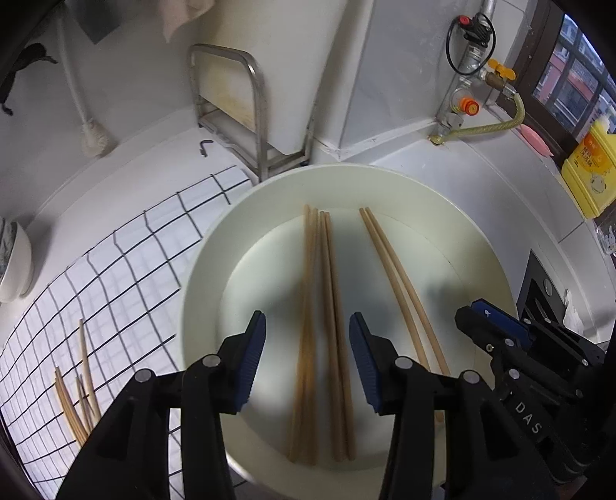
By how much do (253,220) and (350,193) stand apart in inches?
4.15

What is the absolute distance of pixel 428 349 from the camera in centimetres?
19.2

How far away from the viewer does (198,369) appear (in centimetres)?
7.0

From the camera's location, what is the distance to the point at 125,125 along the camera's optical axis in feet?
0.832

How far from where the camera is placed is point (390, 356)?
81mm

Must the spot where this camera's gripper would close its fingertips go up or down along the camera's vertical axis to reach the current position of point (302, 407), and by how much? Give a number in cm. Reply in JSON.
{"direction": "down", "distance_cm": 8.5}

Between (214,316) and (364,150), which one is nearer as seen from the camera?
(214,316)

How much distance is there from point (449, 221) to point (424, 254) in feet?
0.154

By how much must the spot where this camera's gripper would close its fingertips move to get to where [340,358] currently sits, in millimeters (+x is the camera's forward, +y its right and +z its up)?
(51, 28, -48)

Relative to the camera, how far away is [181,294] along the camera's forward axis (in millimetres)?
137

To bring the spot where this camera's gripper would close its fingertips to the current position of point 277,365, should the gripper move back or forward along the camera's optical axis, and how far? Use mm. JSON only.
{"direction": "forward", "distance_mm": 47}

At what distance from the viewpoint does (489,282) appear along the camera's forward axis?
7.64 inches

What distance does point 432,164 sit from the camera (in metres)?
0.369

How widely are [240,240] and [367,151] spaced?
0.226m

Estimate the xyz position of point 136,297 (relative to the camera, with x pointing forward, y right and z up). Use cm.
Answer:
(20.7, -18.7, -4.3)

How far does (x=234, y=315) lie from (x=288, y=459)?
0.435ft

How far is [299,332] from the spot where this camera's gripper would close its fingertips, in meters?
0.068

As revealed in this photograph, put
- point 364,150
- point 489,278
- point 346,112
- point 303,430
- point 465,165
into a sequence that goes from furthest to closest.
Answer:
point 465,165 > point 364,150 > point 346,112 > point 489,278 > point 303,430

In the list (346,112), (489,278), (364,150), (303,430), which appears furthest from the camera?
(364,150)

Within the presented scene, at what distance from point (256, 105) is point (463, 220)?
9.50 inches

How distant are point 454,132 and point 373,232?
33.3cm

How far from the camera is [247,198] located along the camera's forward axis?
18.1 centimetres

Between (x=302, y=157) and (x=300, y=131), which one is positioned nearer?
(x=300, y=131)

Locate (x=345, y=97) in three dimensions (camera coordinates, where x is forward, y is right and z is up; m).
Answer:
(0.218, 0.042, 0.181)

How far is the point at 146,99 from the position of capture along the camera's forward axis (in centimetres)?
24.9

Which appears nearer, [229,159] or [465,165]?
[229,159]

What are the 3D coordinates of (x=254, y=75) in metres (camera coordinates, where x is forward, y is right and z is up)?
(0.164, -0.048, 0.167)
